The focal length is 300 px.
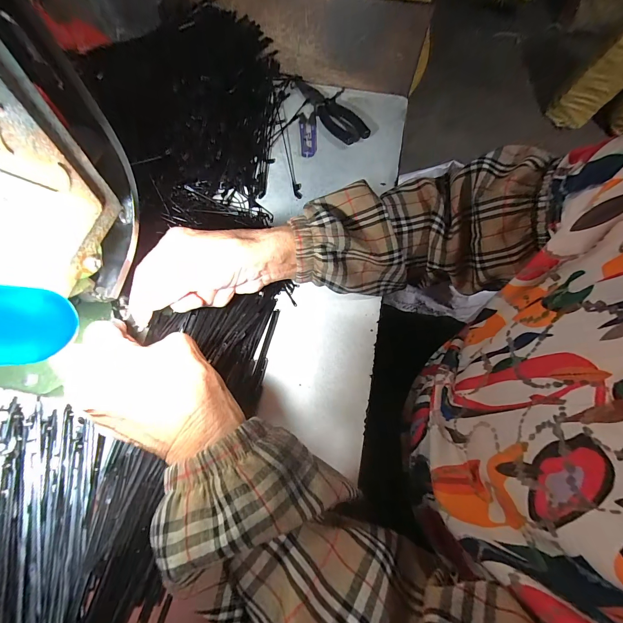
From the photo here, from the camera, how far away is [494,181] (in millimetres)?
258

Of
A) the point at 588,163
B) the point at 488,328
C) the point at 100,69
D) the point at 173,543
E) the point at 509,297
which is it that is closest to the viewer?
the point at 173,543

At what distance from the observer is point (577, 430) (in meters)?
0.18

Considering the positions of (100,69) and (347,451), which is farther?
(100,69)

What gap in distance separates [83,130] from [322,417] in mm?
280

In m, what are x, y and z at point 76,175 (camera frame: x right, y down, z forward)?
(-0.122, -0.071, 0.157)

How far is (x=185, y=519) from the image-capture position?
0.16m

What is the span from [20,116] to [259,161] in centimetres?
32.7

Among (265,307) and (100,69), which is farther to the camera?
(100,69)

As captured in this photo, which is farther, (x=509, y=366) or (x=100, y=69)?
(x=100, y=69)

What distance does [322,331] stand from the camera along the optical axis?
321 mm

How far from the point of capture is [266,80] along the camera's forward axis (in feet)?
1.58

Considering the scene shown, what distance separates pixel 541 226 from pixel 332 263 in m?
0.17

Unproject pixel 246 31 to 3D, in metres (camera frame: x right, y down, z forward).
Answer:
(-0.100, -0.431, 0.467)

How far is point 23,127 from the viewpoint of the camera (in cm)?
12.8

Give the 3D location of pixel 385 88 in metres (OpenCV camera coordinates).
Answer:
(0.122, -0.371, 0.505)

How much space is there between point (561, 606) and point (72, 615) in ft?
1.02

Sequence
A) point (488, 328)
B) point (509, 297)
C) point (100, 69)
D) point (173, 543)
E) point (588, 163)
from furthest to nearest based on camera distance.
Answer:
point (100, 69) → point (488, 328) → point (509, 297) → point (588, 163) → point (173, 543)

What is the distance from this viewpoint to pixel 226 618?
0.19 m

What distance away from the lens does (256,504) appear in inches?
6.29

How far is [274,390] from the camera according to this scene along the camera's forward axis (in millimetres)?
293

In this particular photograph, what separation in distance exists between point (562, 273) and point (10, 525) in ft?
1.54

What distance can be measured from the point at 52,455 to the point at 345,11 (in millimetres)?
645
